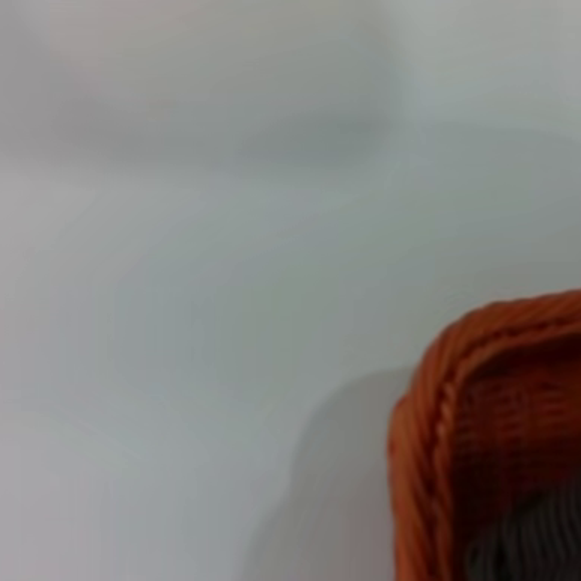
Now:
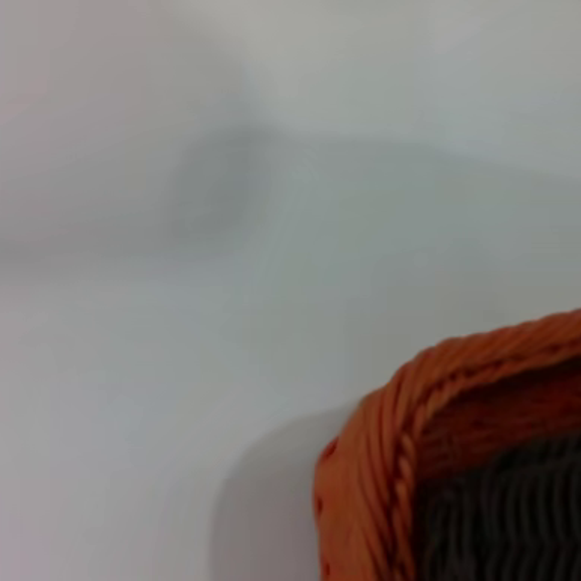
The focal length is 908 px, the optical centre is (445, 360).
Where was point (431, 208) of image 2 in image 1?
[535, 149]
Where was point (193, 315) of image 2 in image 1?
[314, 218]
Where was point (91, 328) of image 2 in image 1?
[229, 218]
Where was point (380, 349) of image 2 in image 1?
[475, 272]
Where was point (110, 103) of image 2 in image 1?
[263, 29]
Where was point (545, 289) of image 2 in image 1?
out of view
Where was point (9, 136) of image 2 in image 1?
[180, 49]
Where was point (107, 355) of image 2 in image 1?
[240, 243]
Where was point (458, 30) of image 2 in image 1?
out of view
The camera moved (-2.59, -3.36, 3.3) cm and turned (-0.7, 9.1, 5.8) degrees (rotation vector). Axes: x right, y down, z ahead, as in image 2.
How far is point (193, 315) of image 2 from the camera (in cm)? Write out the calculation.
In image 1: (314, 218)
Lens distortion: small
Without the rotation = (314, 218) rotated by (0.7, -9.1, -5.8) degrees = (147, 223)
Parallax in y = 223 − 315 = -92 px
Pixels from centre = 223 − 360 = -137 px
Depth = (focal length × move down − pixels from centre × move ahead) ÷ parallax = (908 × (-3.36) − (-137) × 3.3) ÷ (-92) = (-3050.88 − (-452.1)) ÷ (-92) = -2598.78 ÷ (-92) = 28.2 cm
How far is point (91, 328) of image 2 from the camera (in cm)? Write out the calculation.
In image 1: (229, 218)
Lens distortion: small
Without the rotation = (229, 218) rotated by (0.7, -9.1, -5.8) degrees = (54, 230)
Parallax in y = 230 − 328 = -98 px
Pixels from centre = 230 − 360 = -130 px
Depth = (focal length × move down − pixels from centre × move ahead) ÷ parallax = (908 × (-3.36) − (-130) × 3.3) ÷ (-98) = (-3050.88 − (-429)) ÷ (-98) = -2621.88 ÷ (-98) = 26.8 cm
